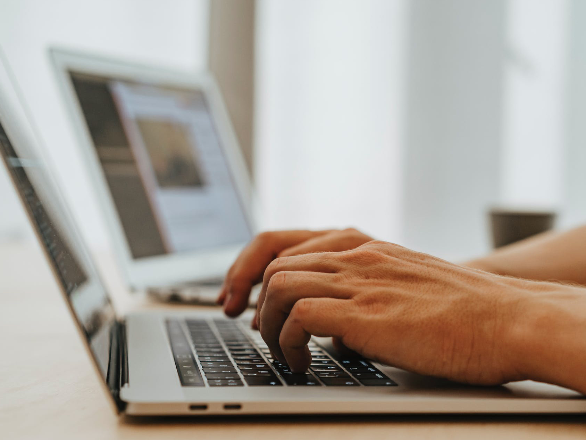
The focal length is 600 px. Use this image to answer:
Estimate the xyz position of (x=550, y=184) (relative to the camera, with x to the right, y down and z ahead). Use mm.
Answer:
(950, -131, 2186)

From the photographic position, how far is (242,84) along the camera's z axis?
83.7 inches

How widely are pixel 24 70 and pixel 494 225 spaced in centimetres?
160

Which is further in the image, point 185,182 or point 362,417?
point 185,182

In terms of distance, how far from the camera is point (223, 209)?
1111 millimetres

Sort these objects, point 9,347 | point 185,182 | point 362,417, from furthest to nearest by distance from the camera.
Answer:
point 185,182
point 9,347
point 362,417

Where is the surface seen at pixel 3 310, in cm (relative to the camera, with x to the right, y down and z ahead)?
(-37, 12, 78)

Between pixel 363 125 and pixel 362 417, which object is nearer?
pixel 362 417

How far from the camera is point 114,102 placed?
961 millimetres

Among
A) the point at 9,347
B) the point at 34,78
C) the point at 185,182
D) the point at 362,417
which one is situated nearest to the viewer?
the point at 362,417

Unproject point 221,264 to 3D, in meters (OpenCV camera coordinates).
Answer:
(-0.12, 0.08, 1.06)

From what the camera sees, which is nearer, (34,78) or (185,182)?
(185,182)

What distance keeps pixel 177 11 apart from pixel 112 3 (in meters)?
0.25

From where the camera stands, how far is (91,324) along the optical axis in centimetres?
43

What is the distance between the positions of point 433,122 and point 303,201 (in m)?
0.59

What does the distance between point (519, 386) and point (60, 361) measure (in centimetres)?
37

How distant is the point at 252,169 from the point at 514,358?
6.07ft

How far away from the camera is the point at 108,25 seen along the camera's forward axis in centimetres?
214

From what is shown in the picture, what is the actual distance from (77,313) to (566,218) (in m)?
2.14

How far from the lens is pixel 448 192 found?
2297 mm

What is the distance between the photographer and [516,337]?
0.38 m

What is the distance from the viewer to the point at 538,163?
220 centimetres

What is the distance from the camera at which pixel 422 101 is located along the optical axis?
7.56 ft
